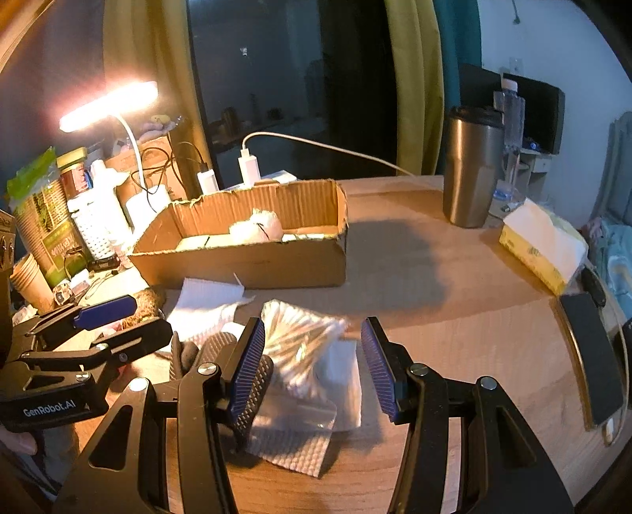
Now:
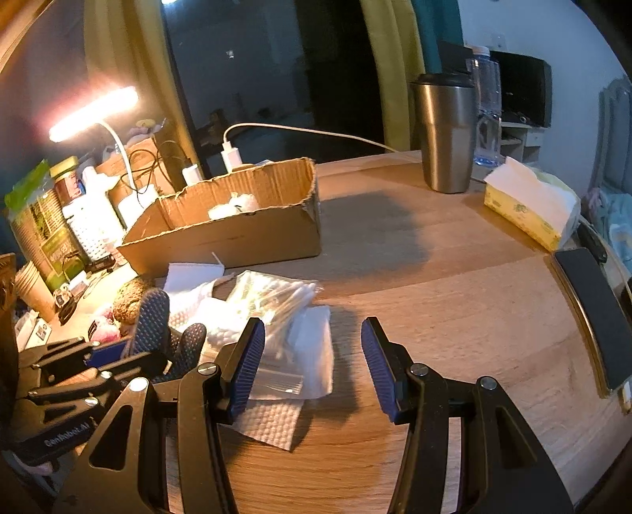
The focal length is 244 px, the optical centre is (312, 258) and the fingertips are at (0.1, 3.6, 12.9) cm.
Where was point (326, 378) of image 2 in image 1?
[354, 412]
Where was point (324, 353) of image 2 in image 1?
[352, 388]
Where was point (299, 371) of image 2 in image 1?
[330, 407]
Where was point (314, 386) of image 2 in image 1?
[343, 419]
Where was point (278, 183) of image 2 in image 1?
[301, 204]
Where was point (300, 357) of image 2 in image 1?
[331, 393]
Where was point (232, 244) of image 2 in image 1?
[256, 267]
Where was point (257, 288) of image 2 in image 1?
[287, 321]
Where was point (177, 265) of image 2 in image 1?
[193, 281]
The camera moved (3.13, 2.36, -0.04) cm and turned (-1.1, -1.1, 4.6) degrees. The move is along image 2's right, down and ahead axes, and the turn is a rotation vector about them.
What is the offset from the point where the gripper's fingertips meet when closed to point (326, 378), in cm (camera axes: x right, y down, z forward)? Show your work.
In image 1: (354, 412)
Lens distortion: too large to triangulate
Estimated depth ≈ 14.0 cm
Right of the camera ≈ 0.9 cm
Down from the camera ≈ 7.5 cm
From the fingertips = (right, down, depth) - fingertips = (0.9, 7.5, 14.0) - (0.1, 3.6, 12.9) = (0.8, 3.9, 1.1) cm
Between the fingers? no
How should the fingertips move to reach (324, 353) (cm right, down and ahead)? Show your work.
In image 1: (352, 388)
Lens distortion: too large to triangulate
Estimated depth ≈ 15.6 cm
Right of the camera ≈ 0.8 cm
Down from the camera ≈ 6.4 cm
From the fingertips = (right, down, depth) - fingertips = (0.8, 6.4, 15.6) - (0.1, 3.6, 12.9) = (0.7, 2.8, 2.7) cm
Between the fingers? no
